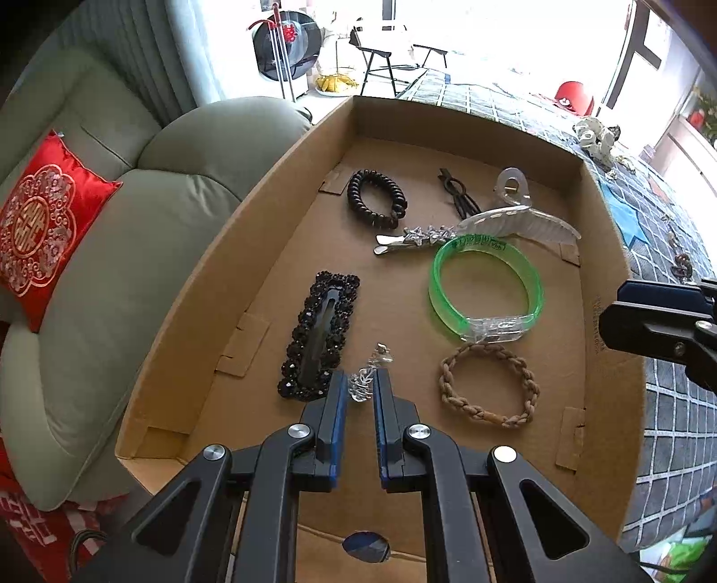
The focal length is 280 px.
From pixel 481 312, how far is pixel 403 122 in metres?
0.197

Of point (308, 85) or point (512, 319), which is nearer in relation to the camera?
point (512, 319)

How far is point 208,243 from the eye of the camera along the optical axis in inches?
13.94

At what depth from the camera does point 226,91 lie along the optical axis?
0.581 metres

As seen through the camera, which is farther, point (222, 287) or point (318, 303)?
point (318, 303)

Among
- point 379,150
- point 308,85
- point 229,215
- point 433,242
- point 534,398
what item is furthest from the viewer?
point 308,85

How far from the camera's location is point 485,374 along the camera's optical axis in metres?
0.142

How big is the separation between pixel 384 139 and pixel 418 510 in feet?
1.003

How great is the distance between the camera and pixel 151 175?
1.319 feet

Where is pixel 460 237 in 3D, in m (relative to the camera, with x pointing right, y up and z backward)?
(0.066, 0.045, -0.170)

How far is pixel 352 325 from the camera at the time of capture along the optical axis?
15.8 cm

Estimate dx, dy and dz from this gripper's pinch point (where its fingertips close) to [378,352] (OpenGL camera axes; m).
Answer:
(0.010, 0.010, -0.018)

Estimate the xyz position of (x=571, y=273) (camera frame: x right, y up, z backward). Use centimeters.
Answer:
(16.7, 2.6, -17.2)

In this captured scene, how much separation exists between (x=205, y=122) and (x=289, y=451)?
1.981 feet

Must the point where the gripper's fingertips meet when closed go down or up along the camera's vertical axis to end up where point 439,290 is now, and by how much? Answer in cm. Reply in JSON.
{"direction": "up", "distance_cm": 4.4}

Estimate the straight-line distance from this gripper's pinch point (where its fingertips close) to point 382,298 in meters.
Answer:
0.054

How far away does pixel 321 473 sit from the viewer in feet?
0.221

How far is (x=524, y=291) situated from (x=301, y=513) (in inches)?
7.53

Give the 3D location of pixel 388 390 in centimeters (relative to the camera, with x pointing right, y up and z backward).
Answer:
(1.0, -3.3, -10.3)

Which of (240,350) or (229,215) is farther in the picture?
(229,215)

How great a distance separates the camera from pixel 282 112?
39.4 cm

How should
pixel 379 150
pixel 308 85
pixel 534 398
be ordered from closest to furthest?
1. pixel 534 398
2. pixel 379 150
3. pixel 308 85

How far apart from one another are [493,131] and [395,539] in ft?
1.039

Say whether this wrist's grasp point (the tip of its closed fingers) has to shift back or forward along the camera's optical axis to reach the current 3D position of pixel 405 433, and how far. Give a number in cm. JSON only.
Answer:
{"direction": "back", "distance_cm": 5.2}

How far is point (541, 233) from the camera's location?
0.177m

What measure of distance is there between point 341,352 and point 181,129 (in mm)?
644

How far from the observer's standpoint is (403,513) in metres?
0.110
